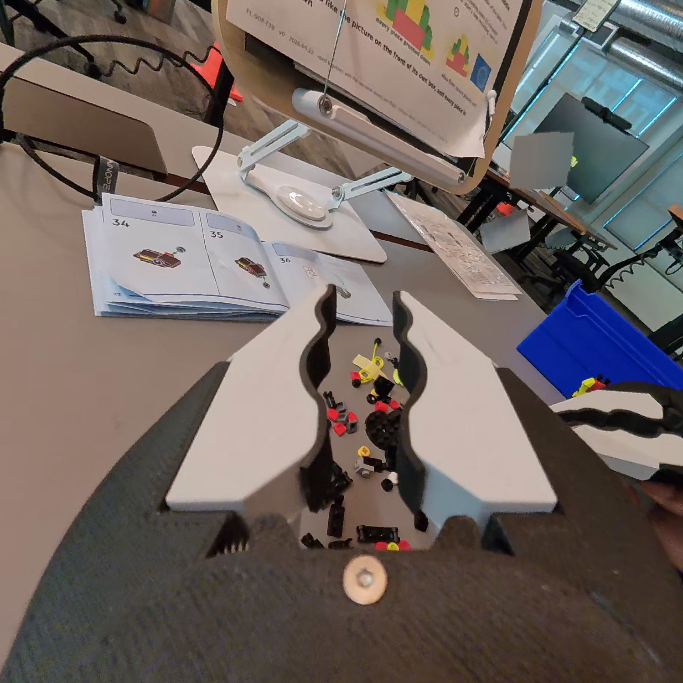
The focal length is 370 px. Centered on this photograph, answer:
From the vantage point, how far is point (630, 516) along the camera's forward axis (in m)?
0.059

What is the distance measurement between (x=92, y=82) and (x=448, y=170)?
38.8 cm

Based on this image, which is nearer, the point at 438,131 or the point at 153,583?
the point at 153,583

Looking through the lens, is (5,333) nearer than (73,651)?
No

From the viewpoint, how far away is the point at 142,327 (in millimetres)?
238

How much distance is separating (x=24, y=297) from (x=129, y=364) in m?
0.064

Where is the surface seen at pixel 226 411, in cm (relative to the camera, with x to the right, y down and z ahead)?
(-2.5, 1.5, 8.4)

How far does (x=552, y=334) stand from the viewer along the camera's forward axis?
48.1 cm

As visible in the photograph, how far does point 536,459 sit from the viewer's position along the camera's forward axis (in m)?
0.069

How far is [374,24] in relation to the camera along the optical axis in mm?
268

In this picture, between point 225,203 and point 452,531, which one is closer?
point 452,531

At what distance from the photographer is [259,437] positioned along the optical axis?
0.254 ft

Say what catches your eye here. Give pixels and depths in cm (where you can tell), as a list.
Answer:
- open instruction booklet [179, 261]: 27.2 cm
- blue bin [597, 342]: 44.7 cm
- printed sheet [359, 10]: 25.7 cm
- cable [77, 41]
- white stand [293, 214]: 42.3 cm

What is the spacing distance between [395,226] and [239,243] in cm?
36.2

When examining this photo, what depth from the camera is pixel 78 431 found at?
0.184m

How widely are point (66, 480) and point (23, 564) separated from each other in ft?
0.103

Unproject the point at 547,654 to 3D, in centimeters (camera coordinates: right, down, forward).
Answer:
(2.5, 3.7, 4.3)

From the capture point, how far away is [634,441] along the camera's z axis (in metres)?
0.210
